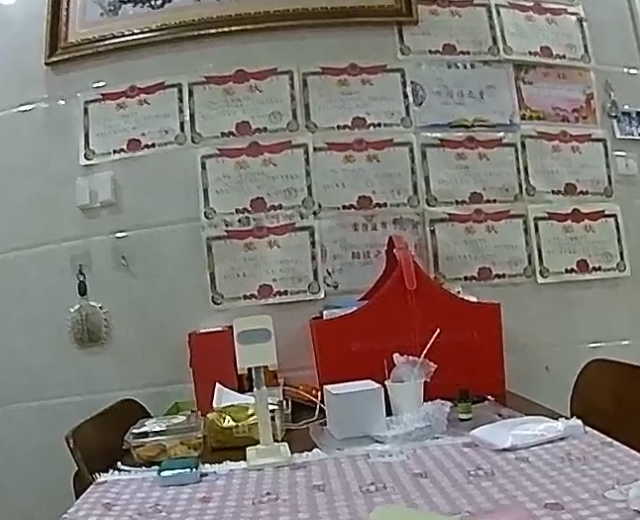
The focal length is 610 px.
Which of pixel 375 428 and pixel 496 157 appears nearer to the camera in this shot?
pixel 375 428

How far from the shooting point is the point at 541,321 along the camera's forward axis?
1.509 meters

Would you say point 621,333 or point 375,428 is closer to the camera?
point 375,428

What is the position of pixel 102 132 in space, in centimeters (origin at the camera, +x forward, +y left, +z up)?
(149.3, 55.3, 34.9)

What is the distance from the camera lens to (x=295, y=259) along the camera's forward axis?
149.3 cm

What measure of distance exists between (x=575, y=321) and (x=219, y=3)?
1253mm

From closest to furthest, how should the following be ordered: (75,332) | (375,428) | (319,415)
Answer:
(375,428), (319,415), (75,332)

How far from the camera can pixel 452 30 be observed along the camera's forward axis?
5.075 ft

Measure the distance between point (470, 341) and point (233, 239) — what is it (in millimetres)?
613

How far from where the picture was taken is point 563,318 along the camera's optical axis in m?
1.512

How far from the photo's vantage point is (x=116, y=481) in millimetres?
893

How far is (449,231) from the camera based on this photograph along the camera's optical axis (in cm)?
151.3

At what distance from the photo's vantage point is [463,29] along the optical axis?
5.081ft

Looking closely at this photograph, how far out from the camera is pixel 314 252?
1496 millimetres

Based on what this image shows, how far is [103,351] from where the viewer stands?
145.9 cm

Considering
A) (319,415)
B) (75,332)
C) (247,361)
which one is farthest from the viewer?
(75,332)

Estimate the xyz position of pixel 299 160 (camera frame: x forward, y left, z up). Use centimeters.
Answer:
(150.8, 5.1, 24.7)

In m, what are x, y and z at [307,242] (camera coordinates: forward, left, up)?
(1.496, 0.030, 0.044)

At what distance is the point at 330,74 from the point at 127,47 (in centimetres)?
53.4

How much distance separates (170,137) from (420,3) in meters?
0.741

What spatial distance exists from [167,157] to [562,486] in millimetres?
1190

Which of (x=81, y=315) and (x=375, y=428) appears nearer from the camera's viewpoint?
(x=375, y=428)

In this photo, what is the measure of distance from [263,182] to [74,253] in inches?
19.83
